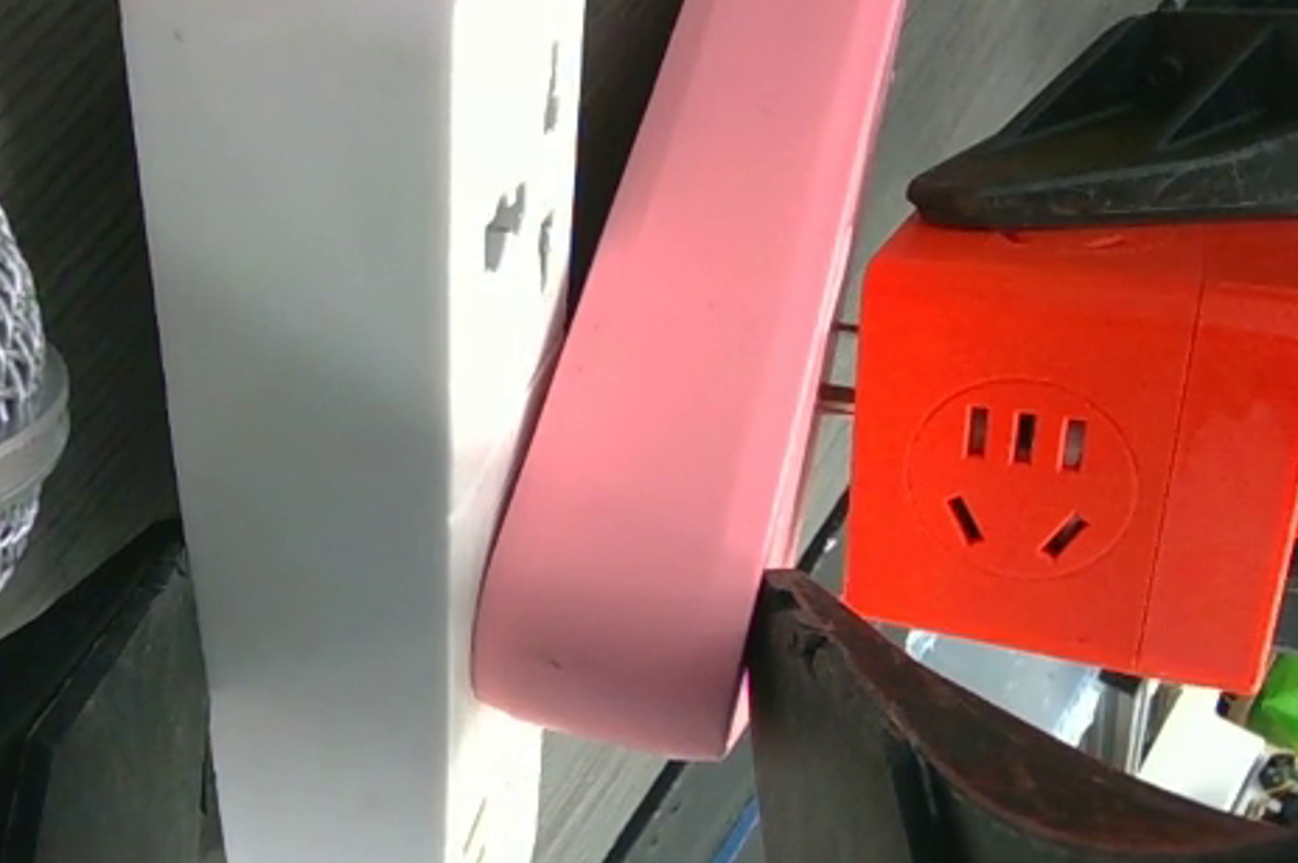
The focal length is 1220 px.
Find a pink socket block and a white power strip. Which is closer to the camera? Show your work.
Pink socket block: pixel (657, 488), depth ≈ 13.7 cm
White power strip: pixel (351, 7), depth ≈ 9.9 cm
Comparison: 9.9 < 13.7
Closer to the camera: white power strip
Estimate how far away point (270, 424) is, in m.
0.120
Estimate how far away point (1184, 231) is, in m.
0.173
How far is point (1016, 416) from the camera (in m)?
0.164
